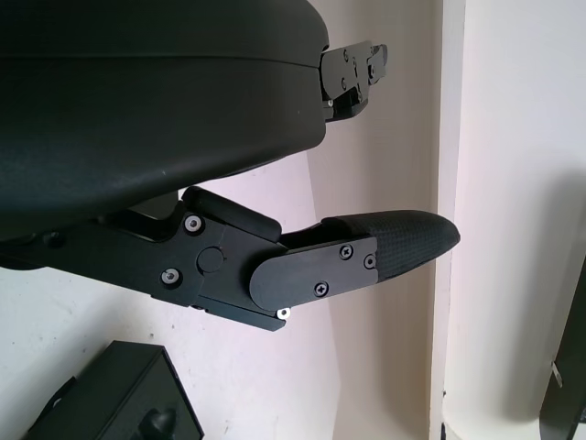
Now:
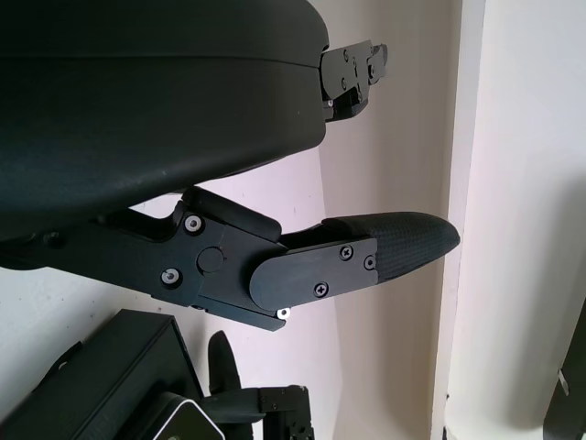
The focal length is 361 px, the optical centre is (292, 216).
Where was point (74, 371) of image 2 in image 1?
[69, 408]
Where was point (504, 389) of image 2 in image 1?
[499, 383]
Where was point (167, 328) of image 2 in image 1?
[158, 358]
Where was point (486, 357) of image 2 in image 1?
[481, 354]
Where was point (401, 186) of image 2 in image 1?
[391, 190]
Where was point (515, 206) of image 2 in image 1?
[504, 206]
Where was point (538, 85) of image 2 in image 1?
[522, 87]
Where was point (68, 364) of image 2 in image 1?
[63, 400]
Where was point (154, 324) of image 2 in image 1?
[145, 354]
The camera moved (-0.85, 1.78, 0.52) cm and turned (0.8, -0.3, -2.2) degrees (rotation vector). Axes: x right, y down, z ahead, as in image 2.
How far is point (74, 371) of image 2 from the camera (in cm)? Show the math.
In image 1: (69, 408)
Lens distortion: small
With the camera's turn undone = (69, 408) rotated by (-0.8, 0.3, 2.2) degrees = (63, 405)
Shift in y = 405 - 371 = 34 px
Pixels from centre = 405 - 216 = 189 px
Depth = (focal length * move down - pixels from centre * move ahead) / shift = (361 * 1.78 - 189 * 0.52) / 34 = (642.58 - 98.28) / 34 = 544.3 / 34 = 16.0 cm
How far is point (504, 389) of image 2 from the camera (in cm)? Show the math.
In image 1: (499, 383)
Lens distortion: small
With the camera's turn undone = (499, 383) rotated by (-0.8, 0.3, 2.2) degrees = (496, 398)
Shift in y = 398 - 389 = 9 px, too small to triangulate
Depth: about 61.7 cm
